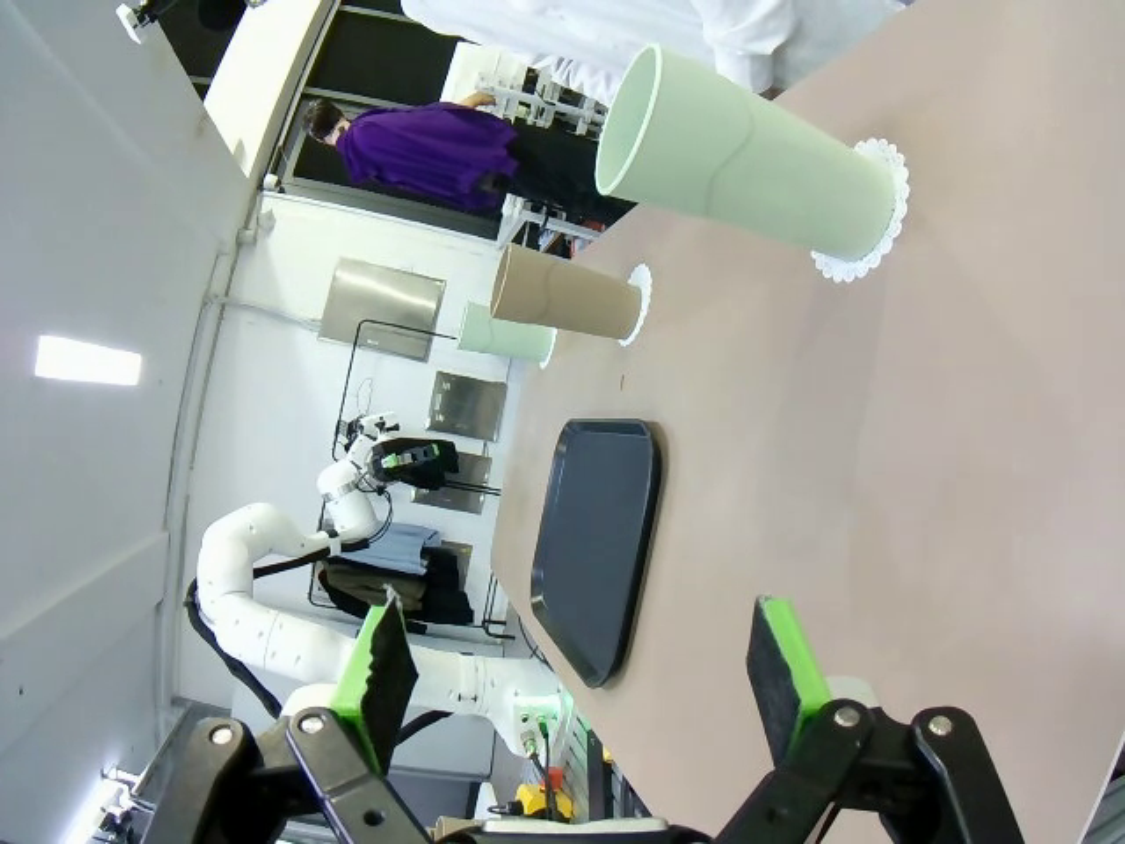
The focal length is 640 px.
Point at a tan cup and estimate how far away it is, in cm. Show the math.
Position in the image: (540, 289)
Edge pixels: (561, 327), (573, 265)
Size in pixels = sqrt((573 - 561)**2 + (327 - 265)**2) = 63 px
True size ~ 6.9 cm
Depth = focal length * true size / size in pixels = 640 * 6.9 / 63 = 70.1 cm
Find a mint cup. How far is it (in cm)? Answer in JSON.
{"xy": [693, 145], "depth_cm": 27.8}
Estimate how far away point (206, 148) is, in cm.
319.4
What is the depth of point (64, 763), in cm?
230.8
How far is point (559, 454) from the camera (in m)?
0.859
